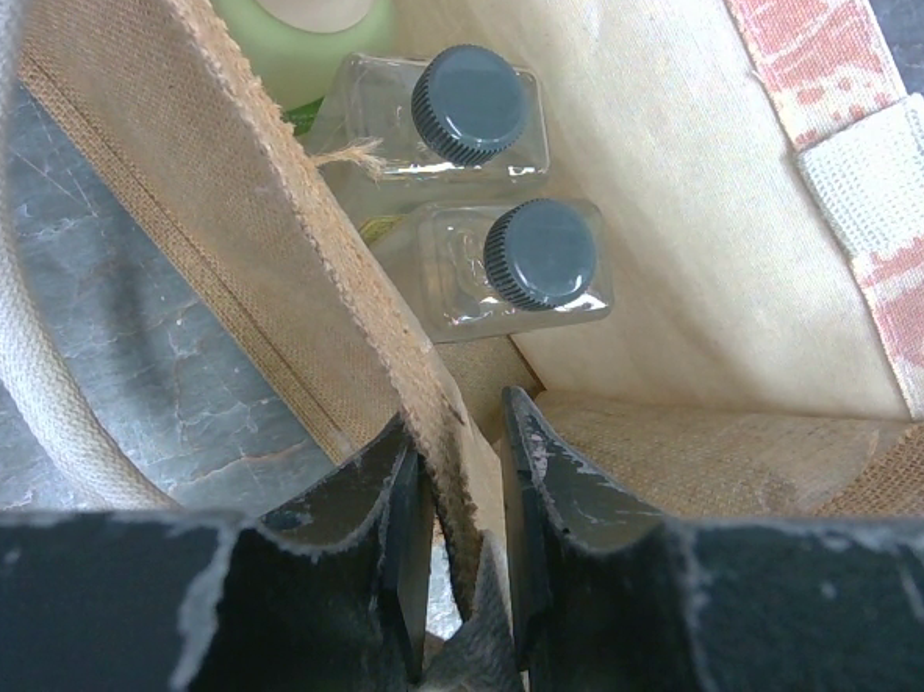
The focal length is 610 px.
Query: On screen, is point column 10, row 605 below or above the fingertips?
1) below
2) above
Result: 1)
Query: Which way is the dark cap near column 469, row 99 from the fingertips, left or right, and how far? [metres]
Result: Right: 0.001 m
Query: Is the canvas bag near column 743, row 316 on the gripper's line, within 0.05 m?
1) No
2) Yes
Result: 1)
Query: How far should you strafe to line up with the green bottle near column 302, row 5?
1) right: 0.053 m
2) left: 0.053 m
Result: 2)
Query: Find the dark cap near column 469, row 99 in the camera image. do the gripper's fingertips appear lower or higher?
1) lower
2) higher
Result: 1)
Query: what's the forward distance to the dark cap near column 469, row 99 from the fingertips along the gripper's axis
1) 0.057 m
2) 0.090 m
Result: 2)
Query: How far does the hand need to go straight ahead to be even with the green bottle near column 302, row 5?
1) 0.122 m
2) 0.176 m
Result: 1)
